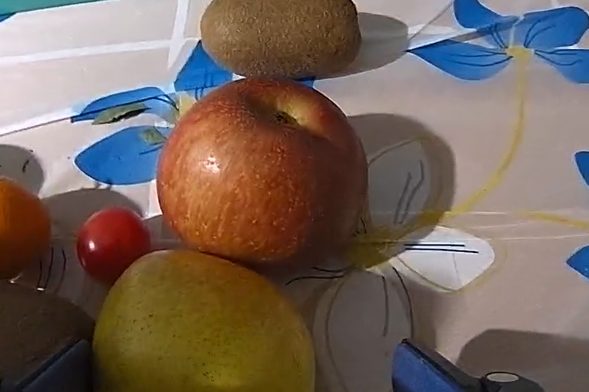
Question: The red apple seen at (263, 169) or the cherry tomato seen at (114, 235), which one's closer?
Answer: The red apple.

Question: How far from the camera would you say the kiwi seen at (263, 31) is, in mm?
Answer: 221 mm.

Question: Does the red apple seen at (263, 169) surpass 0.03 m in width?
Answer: Yes.

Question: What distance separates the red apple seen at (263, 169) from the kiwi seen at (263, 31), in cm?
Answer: 8.4 cm.

